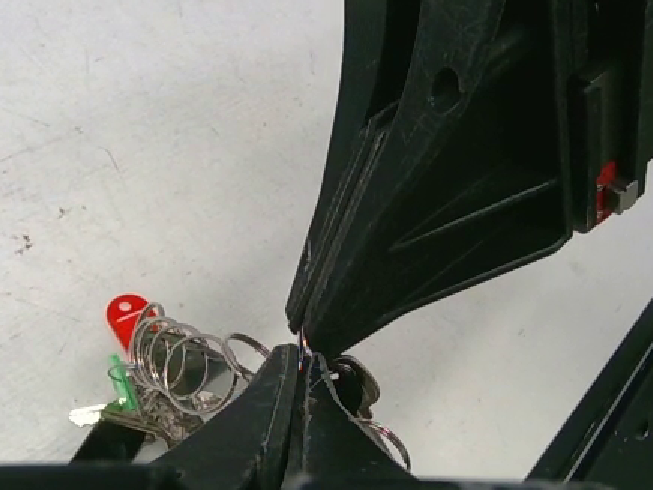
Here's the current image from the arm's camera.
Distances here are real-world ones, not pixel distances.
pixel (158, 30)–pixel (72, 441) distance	0.277 m.
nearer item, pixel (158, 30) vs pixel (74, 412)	Pixel (74, 412).
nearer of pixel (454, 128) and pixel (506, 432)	Pixel (454, 128).
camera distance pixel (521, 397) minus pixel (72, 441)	0.103 m.
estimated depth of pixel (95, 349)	0.277 m.
